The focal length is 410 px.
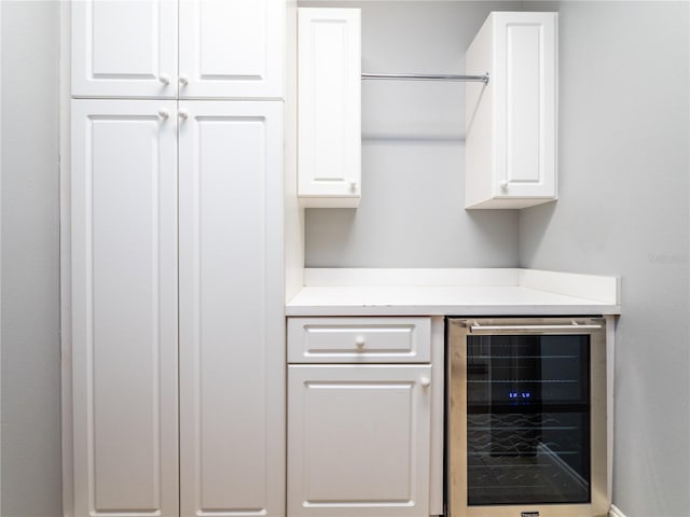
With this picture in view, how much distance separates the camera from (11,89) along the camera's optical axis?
126 centimetres

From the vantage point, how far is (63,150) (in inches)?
56.0

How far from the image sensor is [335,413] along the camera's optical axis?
146cm

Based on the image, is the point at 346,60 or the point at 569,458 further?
the point at 346,60

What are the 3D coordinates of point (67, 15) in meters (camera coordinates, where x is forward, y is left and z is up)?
(1.41, 0.96, 0.84)

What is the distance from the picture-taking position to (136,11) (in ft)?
4.64

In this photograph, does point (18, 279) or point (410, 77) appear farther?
point (410, 77)

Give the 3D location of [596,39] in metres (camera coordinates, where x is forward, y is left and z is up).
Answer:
(1.55, -0.95, 0.83)

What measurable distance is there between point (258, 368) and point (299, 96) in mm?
1157

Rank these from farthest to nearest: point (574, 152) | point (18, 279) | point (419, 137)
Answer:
point (419, 137)
point (574, 152)
point (18, 279)

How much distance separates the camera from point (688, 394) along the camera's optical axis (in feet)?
3.88

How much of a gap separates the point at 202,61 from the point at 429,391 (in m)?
1.42

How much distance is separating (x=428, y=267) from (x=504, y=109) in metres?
0.84

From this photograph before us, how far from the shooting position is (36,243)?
135 centimetres

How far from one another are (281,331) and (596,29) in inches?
64.2

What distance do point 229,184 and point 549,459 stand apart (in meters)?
1.54

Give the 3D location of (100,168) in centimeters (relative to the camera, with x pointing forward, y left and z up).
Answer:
(142, 85, 31)

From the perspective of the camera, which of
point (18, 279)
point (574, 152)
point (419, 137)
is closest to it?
point (18, 279)

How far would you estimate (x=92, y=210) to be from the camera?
1428 millimetres

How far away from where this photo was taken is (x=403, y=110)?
7.04 ft

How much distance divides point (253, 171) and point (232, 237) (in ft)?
0.80

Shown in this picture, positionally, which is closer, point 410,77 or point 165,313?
point 165,313

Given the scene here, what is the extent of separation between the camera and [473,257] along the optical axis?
2.20m
